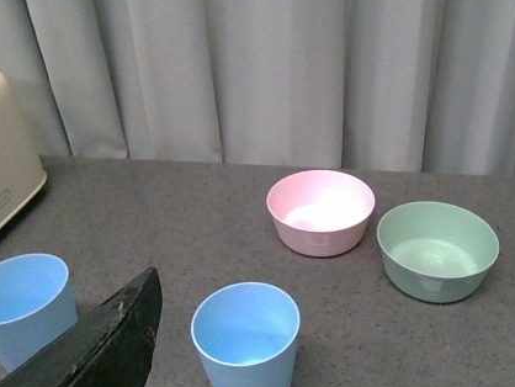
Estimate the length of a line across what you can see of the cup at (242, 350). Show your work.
Actual size ≈ 7.2 cm
Endpoints: (194, 344), (294, 358)
Size in pixels = √((294 − 194)² + (358 − 344)²) = 101 px
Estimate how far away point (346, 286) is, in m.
0.49
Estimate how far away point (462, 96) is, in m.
0.66
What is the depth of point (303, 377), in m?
0.40
